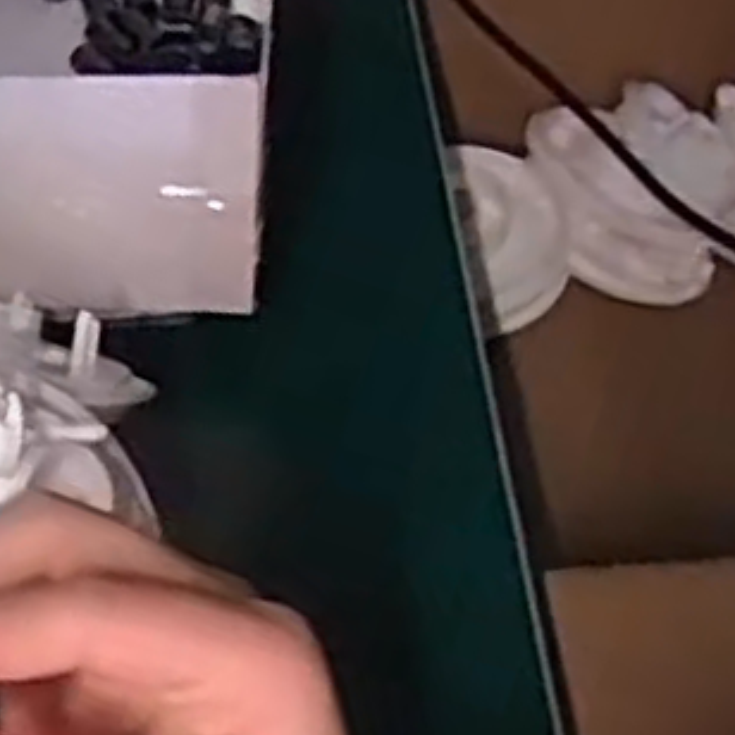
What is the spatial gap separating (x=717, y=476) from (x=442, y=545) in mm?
445

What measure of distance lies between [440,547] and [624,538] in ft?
1.47

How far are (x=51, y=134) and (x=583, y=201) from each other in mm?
527

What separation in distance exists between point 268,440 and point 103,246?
0.09 m

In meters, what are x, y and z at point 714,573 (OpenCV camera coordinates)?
(0.123, 0.073, 0.573)

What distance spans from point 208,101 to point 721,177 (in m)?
0.56

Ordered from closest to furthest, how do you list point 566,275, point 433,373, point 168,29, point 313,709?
point 313,709
point 433,373
point 168,29
point 566,275

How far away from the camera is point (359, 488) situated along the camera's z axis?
50.3 cm

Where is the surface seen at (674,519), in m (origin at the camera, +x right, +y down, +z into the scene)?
(0.177, 0.088, 0.930)

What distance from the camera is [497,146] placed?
930 mm

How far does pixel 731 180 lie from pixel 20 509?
725 mm

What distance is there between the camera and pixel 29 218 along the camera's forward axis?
1.439 feet

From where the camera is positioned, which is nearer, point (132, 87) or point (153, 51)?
point (132, 87)

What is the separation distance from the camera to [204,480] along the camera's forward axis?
1.628ft

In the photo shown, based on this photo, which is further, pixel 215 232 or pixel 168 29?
pixel 168 29

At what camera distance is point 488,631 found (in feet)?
1.68

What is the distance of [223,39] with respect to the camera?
536 millimetres

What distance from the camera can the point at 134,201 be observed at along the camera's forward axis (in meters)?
0.44

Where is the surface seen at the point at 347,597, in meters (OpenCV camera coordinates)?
(-0.007, 0.075, 0.509)

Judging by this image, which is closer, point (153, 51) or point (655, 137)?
point (153, 51)

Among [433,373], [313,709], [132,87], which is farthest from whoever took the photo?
[433,373]

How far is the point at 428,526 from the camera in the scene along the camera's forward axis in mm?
505

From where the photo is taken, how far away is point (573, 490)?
0.92m
